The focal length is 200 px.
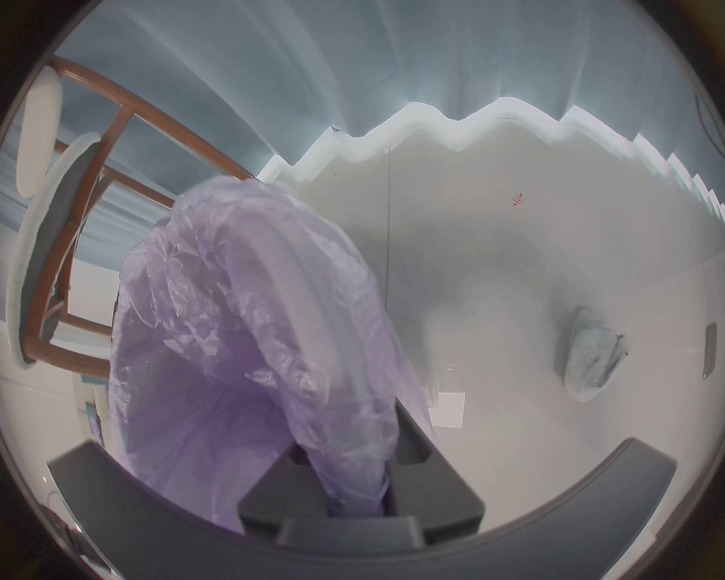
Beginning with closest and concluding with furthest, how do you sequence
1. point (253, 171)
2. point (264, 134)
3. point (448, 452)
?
point (448, 452) < point (264, 134) < point (253, 171)

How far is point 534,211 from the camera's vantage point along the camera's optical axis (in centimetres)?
22.7

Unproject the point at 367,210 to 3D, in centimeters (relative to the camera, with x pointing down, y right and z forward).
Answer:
(-14.7, 1.1, 34.0)

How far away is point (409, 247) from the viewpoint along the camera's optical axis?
0.963 ft

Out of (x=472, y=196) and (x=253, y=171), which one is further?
(x=253, y=171)

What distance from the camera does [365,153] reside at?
38.3 centimetres

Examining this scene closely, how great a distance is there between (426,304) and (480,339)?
87mm

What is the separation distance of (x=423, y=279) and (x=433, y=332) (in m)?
0.08

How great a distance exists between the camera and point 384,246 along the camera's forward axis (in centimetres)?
31.1

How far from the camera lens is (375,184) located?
0.35 m

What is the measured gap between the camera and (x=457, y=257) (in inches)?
10.32

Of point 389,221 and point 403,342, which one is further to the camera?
point 389,221

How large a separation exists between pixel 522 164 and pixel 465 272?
0.24 metres

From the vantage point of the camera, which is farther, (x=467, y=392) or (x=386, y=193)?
(x=386, y=193)

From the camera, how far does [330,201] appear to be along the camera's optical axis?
38.1cm

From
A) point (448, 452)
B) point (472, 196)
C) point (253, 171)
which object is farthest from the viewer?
point (253, 171)

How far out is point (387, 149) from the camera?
1.189 ft

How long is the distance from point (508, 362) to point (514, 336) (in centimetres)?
3.5

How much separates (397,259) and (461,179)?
18.4cm

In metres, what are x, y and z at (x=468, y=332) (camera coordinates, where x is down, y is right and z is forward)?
(0.055, 0.141, 0.235)

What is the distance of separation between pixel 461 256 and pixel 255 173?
59.0cm

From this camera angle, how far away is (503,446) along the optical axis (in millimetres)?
179

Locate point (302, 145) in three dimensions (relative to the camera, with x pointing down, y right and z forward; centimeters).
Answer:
(-35.4, -14.6, 39.8)
